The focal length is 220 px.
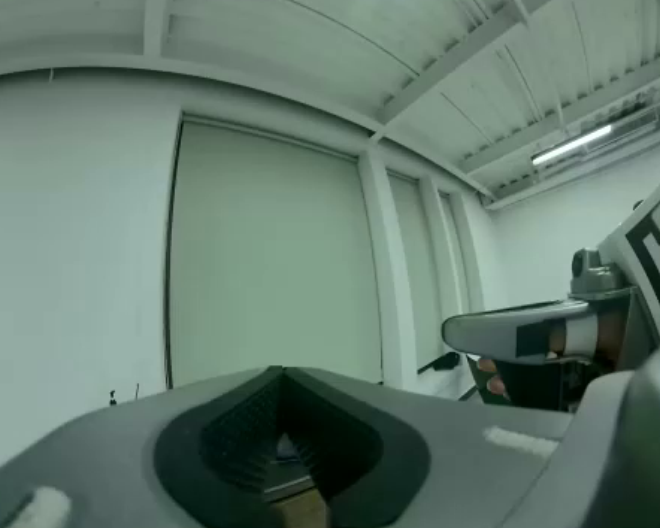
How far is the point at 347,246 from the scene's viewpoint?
1.695m

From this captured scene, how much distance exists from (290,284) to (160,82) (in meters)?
1.537

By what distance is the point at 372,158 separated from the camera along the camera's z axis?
189.7cm

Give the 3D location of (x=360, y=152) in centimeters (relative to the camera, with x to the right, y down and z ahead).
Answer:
(30.4, -99.7, 194.1)

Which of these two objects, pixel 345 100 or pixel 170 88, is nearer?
pixel 170 88

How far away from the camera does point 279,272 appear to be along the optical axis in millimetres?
1339

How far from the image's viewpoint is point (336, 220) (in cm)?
168.3

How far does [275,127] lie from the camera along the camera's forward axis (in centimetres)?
144.4

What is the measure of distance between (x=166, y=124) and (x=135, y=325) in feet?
3.509

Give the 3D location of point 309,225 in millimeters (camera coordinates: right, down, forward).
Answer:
(-134, -263, 1531)

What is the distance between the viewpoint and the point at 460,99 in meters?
1.696

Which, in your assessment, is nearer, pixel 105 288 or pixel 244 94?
pixel 105 288

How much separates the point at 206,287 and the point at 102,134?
101.0cm

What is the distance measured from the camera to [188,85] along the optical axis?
99.3 centimetres

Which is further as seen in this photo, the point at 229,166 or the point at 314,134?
the point at 314,134

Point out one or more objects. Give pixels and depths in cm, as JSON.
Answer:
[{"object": "pale panel", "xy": [269, 257], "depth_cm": 131.6}]

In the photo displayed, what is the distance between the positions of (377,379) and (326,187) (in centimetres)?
153.2

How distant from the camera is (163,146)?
0.867m
